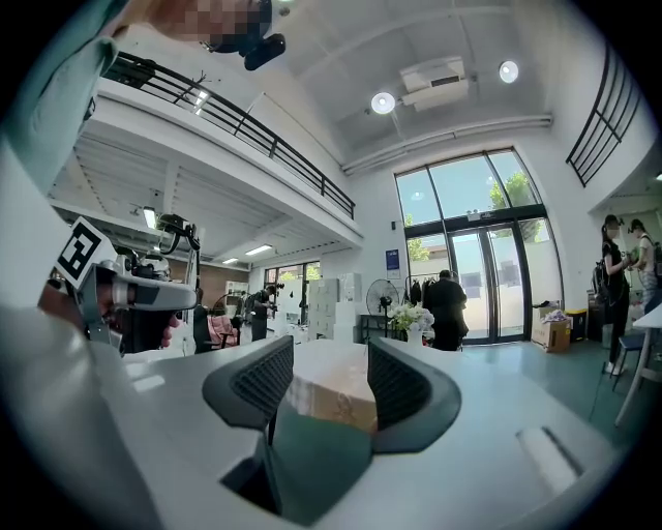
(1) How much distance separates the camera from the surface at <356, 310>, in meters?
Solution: Roughly 3.2 m.
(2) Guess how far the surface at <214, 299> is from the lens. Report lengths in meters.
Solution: Roughly 5.1 m.
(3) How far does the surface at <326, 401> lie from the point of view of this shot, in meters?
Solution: Roughly 0.5 m.
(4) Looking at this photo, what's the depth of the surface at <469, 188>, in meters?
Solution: Roughly 2.7 m.
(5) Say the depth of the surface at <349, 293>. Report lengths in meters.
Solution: Roughly 3.4 m.
